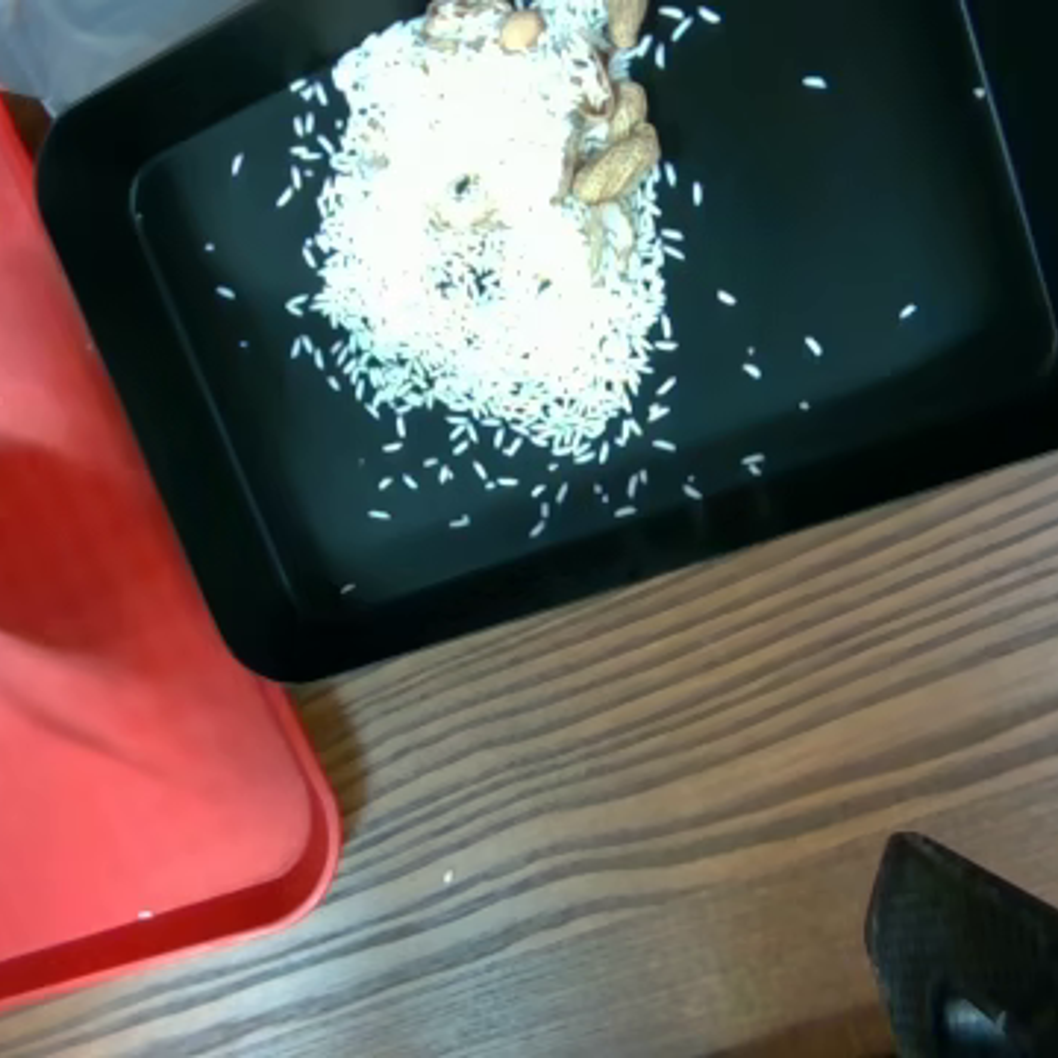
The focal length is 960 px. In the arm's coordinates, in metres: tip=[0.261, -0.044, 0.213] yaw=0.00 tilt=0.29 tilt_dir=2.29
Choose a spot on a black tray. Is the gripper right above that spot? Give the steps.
Black tray: at (927, 186)
Spot straight below the gripper: (550, 495)
Gap right in the picture ≈ 0.102 m
Gap up in the picture ≈ 0.093 m
Picture right, in the arm's axes = (cos(yaw), sin(yaw)) = (cos(0.00), sin(0.00)) = (1.000, 0.000)
Picture up, in the arm's axes = (-sin(yaw), cos(yaw)) = (0.000, 1.000)
Move = gap right × picture right + gap up × picture up = 0.102 × (1.000, 0.000) + 0.093 × (0.000, 1.000) = (0.102, 0.093) m
Target = tip + move = (0.261, -0.044) + (0.102, 0.093) = (0.363, 0.049) m
Distance to move = √(0.102² + 0.093²) = 0.138 m
Lined up (within 0.02 m)? 0.138 ≥ 0.02, so no
